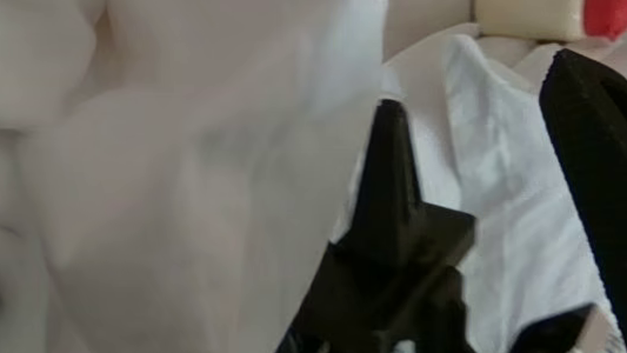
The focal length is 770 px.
Input: Tell me how far into the scene the red cap located at <609, 7> sits, measured from the camera. Use cm.
Output: roughly 93.1 cm
Input: How far is the point at <427, 0> from where the picture was taken (cm)?
Output: roughly 89.8 cm
Input: Please give distance of the red cap located at <609, 7> from the point at <537, 208>. Use cm.
Output: roughly 27.9 cm
Input: How far apart are the point at <426, 279> and the point at <427, 0> in real space, point to point (cm)?
Output: roughly 59.5 cm
Input: Compute the norm of the vector from the point at <497, 31> to the point at <427, 100>. Use cm.
Output: roughly 25.3 cm
Input: What's the camera's distance to the point at <497, 31> (cm)?
Output: roughly 99.1 cm
Input: In this image, which is closer: the point at <408, 235> or the point at <427, 100>?
Output: the point at <408, 235>
